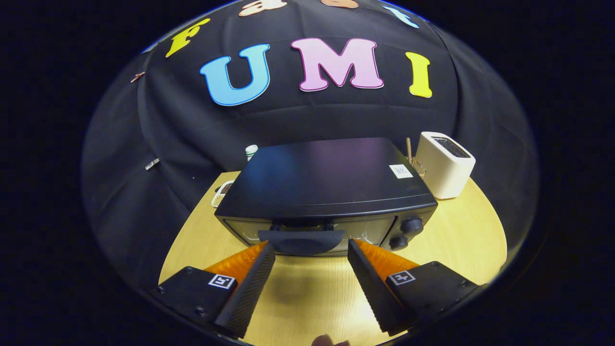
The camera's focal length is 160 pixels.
Prompt: What is the true 3D distance from the black toaster oven near (326, 180) to the white slot toaster near (444, 164)? (Unit: inches) Digits only.
Response: 14.6

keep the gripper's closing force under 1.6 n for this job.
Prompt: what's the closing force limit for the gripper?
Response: the closing force has to stay under 1.6 n.

Prompt: What is the depth value of the spot at (409, 90)? (Unit: inches) Digits only.
Response: 21.7

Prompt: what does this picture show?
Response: a two-fingered gripper faces a black toaster oven on a wooden table, with a white appliance beside it and colorful letters on a dark cloth behind.

Prompt: Estimate the distance between the camera and the white slot toaster near (444, 164). (Unit: inches) Digits only.
Response: 12.9

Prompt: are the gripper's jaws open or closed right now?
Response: the gripper's jaws are open.

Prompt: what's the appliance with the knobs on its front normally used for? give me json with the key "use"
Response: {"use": "toasting, baking or heating food"}

